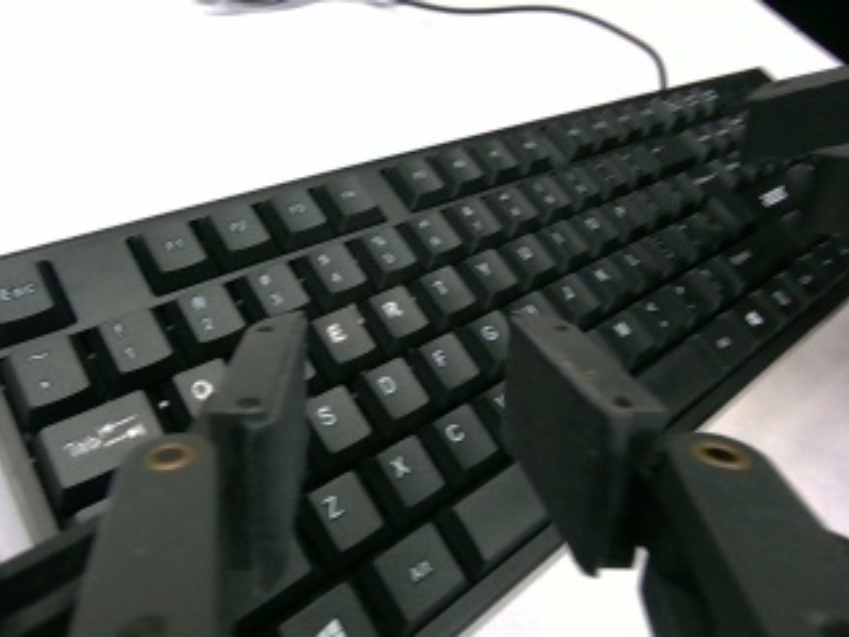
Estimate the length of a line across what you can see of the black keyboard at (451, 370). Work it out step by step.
True span ≈ 13.1 cm
Opposite edges: (397, 157), (506, 587)
Span in the image = √((506 - 397)² + (587 - 157)²) = 444 px
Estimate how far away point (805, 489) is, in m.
0.197
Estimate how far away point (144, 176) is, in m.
0.187
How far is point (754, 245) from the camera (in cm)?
23.4
